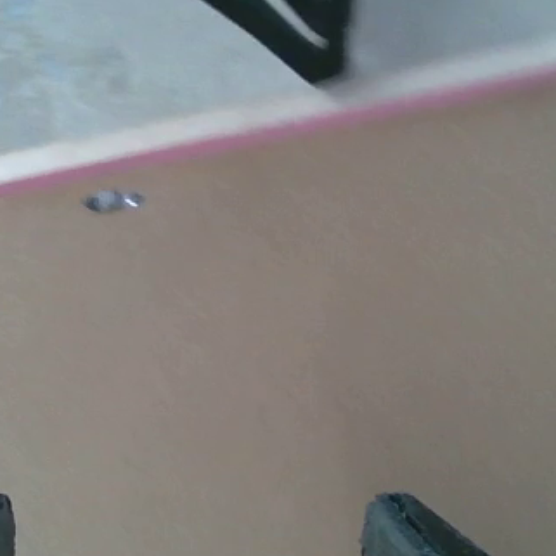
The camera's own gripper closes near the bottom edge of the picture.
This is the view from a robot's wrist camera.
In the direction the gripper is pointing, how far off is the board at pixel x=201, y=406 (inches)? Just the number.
5.1
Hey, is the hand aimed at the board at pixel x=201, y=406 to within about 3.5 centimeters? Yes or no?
No.
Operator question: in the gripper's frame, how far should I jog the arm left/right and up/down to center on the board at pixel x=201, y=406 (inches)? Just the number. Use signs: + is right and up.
(0.2, -2.7)
